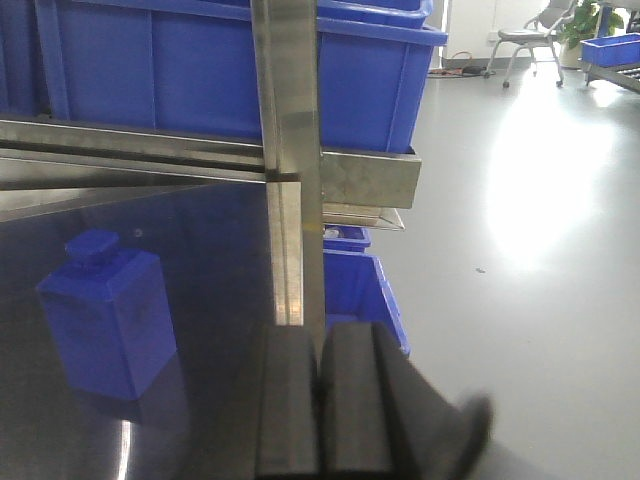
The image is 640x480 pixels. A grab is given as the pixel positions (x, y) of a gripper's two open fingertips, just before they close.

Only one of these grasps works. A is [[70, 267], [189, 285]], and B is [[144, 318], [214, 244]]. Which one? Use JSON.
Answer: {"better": "A", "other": "slips"}

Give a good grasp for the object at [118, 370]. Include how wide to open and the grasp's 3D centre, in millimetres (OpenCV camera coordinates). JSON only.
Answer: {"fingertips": [[25, 293], [182, 280]], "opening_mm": 84, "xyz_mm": [-121, 36, 278]}

